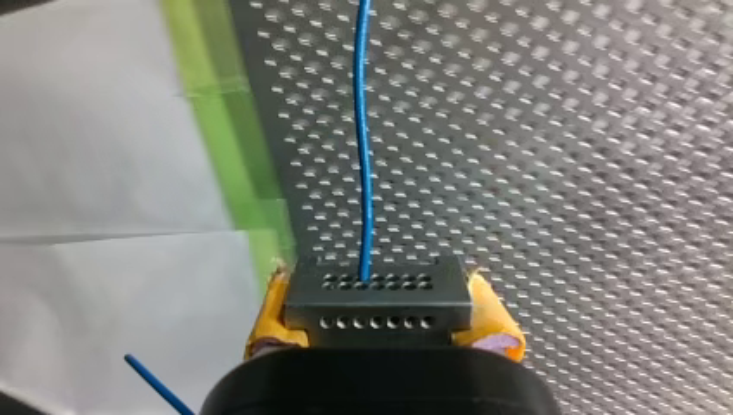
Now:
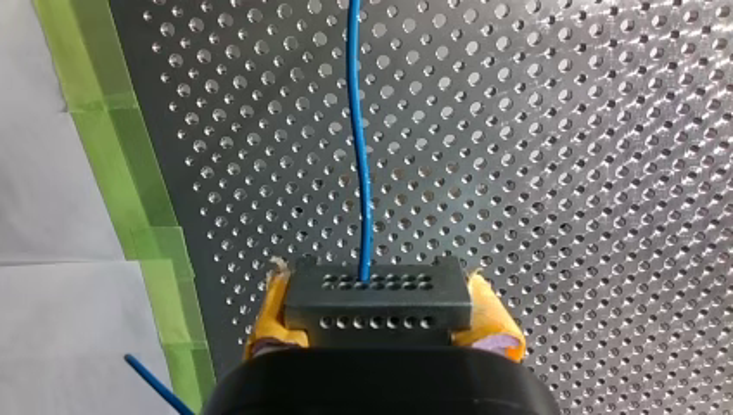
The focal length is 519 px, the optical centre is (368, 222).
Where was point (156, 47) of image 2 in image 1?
[264, 33]
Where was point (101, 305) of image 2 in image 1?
[211, 270]
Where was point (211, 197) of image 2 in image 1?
[308, 172]
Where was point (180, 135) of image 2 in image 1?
[283, 115]
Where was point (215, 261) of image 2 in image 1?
[308, 231]
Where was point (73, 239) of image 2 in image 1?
[188, 211]
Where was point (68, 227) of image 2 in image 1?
[183, 200]
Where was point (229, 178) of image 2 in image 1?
[325, 154]
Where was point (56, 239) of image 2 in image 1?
[173, 211]
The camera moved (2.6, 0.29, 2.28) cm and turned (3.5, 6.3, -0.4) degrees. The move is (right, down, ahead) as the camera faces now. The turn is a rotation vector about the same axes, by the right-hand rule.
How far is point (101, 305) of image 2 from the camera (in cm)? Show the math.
In image 1: (211, 270)
Lens distortion: small
Corrected for the turn = (211, 270) rotated by (-3.5, -6.3, 0.4) degrees = (144, 304)
Shift in x = 144 - 101 = 43 px
Pixels from centre = 144 - 368 = -224 px
Depth = (focal length * move right - pixels from centre * move ahead) / shift = (519 * 2.6 - (-224) * 2.28) / 43 = (1349.4 - (-510.72)) / 43 = 1860.12 / 43 = 43.3 cm
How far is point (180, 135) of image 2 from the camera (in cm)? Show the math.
In image 1: (283, 115)
Lens distortion: small
Corrected for the turn = (283, 115) rotated by (-3.5, -6.3, 0.4) degrees = (225, 145)
Shift in x = 225 - 180 = 45 px
Pixels from centre = 225 - 368 = -143 px
Depth = (focal length * move right - pixels from centre * move ahead) / shift = (519 * 2.6 - (-143) * 2.28) / 45 = (1349.4 - (-326.04)) / 45 = 1675.44 / 45 = 37.2 cm
